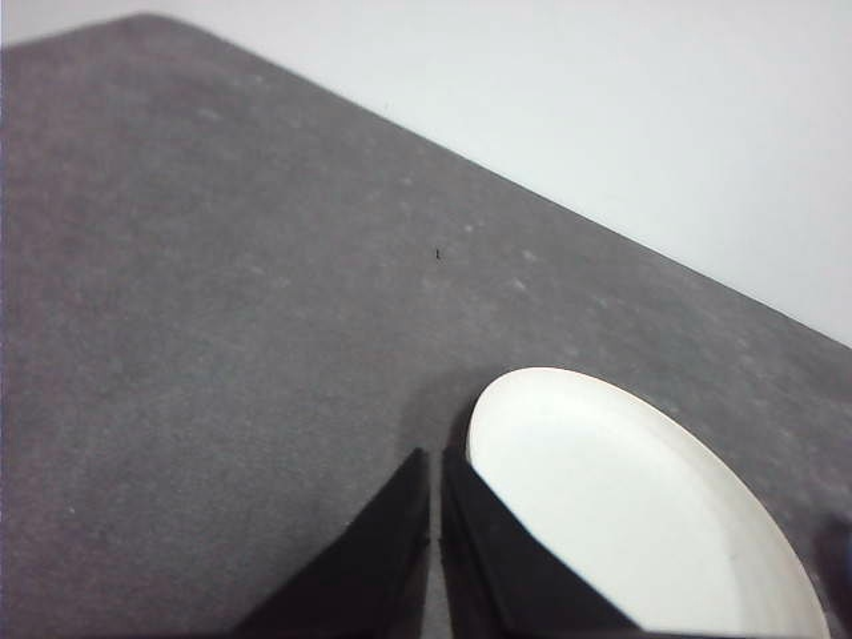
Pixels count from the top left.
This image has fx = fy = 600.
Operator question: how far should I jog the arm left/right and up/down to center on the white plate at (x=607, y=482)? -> Right by 3.9 in / down by 5.5 in
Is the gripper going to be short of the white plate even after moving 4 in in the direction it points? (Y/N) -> Y
